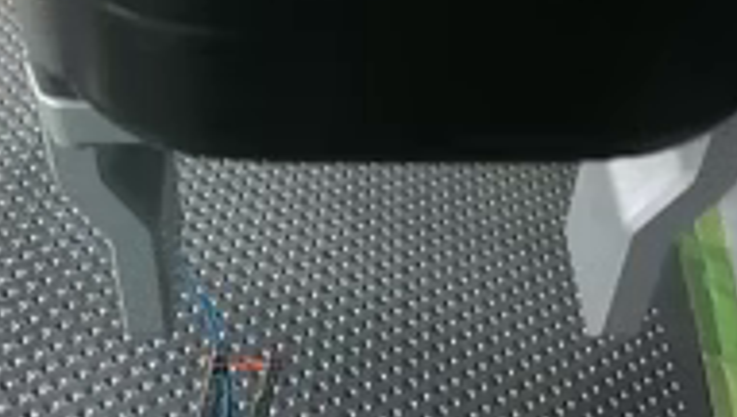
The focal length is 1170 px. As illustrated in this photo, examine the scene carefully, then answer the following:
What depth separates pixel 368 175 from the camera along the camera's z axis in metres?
0.959

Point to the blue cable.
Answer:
(210,322)

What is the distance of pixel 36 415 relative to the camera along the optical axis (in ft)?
2.211

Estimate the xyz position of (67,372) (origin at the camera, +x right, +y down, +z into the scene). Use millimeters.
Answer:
(-184, 101, 706)

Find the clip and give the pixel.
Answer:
(241, 368)

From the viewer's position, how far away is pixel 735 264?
3.229ft

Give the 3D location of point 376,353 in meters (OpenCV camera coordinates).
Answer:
(0.005, 0.097, 0.786)

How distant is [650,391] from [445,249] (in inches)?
7.23

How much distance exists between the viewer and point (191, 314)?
77.5 cm

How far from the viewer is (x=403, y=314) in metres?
0.827

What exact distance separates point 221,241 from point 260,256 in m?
0.031

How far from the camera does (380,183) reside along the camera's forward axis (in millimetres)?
953

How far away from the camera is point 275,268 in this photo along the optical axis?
83.3cm

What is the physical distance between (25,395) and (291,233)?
0.841 feet

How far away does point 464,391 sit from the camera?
776 millimetres

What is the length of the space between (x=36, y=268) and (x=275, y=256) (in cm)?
17.1
